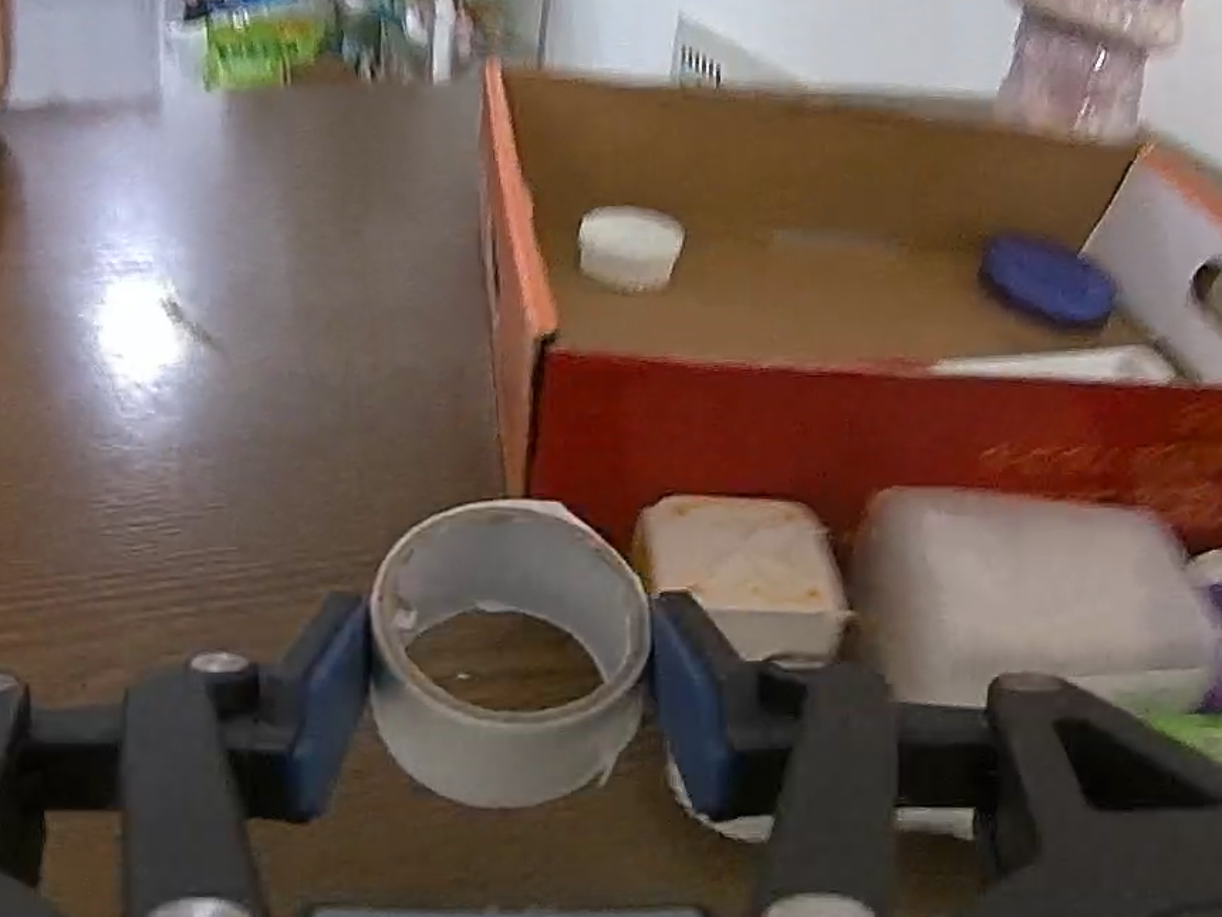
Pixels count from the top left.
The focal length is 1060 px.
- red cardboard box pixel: (949,449)
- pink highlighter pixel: not found
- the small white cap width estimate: 4.1 cm
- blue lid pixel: (1045,279)
